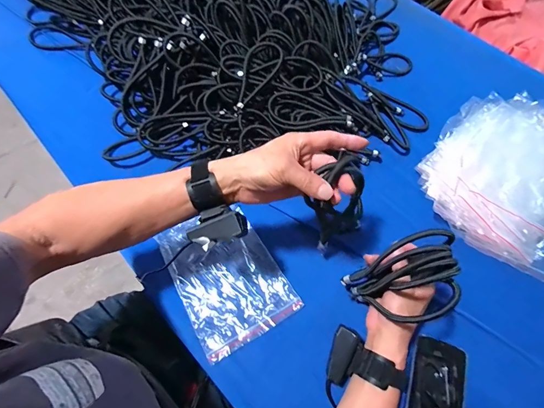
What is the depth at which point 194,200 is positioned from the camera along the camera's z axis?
364mm

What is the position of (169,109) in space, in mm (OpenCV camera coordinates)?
(-197, -182, 617)

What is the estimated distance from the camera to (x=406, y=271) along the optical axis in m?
0.346

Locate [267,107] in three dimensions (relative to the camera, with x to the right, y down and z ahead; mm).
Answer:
(-8, -182, 594)

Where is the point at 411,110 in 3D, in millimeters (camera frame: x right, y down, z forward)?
(309, -206, 681)

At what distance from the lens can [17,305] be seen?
28.3 centimetres

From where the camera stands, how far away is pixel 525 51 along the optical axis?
110.0cm

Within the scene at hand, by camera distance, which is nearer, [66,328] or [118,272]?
[66,328]

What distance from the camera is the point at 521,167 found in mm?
558

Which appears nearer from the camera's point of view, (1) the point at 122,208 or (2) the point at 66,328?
(1) the point at 122,208

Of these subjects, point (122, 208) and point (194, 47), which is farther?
point (194, 47)

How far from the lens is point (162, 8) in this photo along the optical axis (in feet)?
2.096

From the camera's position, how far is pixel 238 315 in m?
0.468

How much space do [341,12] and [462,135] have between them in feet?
1.328

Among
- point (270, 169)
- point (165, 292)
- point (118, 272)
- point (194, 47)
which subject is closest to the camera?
point (270, 169)

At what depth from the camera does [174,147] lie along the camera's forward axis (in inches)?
24.22

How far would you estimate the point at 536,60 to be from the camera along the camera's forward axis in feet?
3.492

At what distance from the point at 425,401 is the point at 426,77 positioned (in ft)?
2.878

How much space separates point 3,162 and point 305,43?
1581mm

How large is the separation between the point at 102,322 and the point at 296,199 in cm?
38.3

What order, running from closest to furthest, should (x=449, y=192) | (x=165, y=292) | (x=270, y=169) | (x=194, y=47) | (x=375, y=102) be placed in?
(x=270, y=169) < (x=165, y=292) < (x=449, y=192) < (x=194, y=47) < (x=375, y=102)

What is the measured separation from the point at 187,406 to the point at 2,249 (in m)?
0.353

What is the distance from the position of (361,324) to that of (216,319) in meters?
0.218
